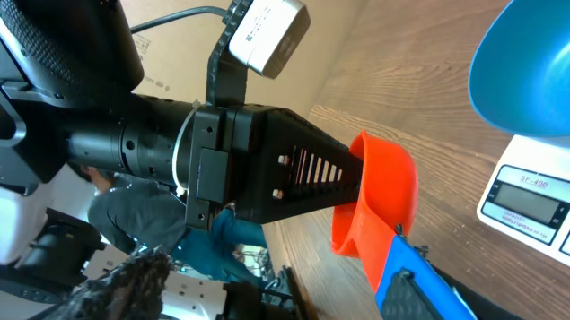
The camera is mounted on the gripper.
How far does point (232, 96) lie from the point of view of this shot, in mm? approx. 172 mm
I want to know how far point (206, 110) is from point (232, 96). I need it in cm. approx. 3.7 cm
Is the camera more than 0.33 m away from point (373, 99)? yes
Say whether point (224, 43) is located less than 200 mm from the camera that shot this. yes
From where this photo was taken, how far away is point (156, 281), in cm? approx. 8.6 cm
